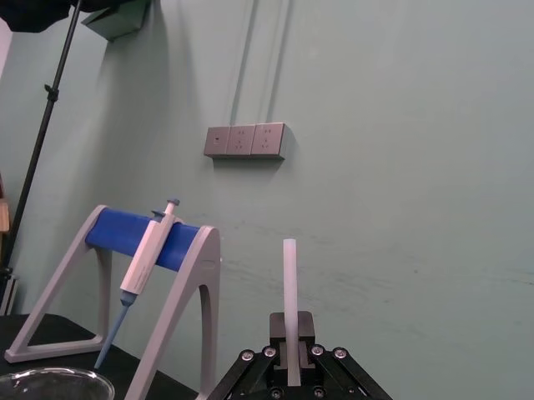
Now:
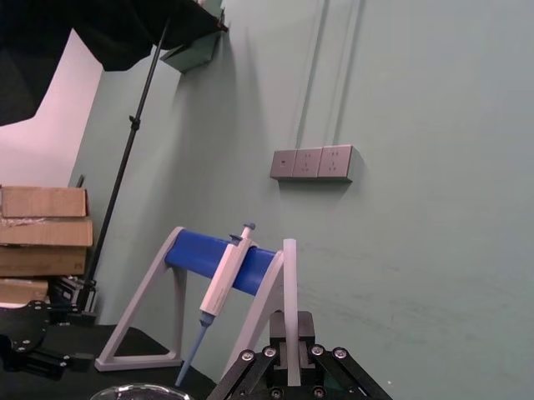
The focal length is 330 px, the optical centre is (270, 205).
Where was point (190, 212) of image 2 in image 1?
[121, 192]
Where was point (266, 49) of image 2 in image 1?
[200, 20]
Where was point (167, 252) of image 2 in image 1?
[87, 232]
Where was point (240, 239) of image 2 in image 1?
[163, 215]
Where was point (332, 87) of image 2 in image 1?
[266, 64]
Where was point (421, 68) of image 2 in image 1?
[350, 49]
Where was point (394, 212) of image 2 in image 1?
[323, 188]
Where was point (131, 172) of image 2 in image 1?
[53, 149]
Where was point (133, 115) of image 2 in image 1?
[50, 84]
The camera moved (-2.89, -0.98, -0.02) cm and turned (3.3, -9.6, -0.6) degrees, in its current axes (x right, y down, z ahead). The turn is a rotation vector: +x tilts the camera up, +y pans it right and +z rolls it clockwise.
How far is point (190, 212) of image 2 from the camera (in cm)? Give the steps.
Same point in image 1: (121, 192)
Lens distortion: small
Without the rotation = (121, 192) rotated by (-3.3, 9.6, 0.6) degrees = (184, 210)
Parallax in x = 184 − 190 = -6 px, too small to triangulate
Estimated depth ≈ 129.1 cm
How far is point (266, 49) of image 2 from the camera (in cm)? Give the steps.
Same point in image 1: (200, 20)
Lens distortion: small
Without the rotation = (200, 20) rotated by (-3.3, 9.6, 0.6) degrees = (259, 47)
Parallax in x = 259 − 266 = -7 px, too small to triangulate
Estimated depth ≈ 121.7 cm
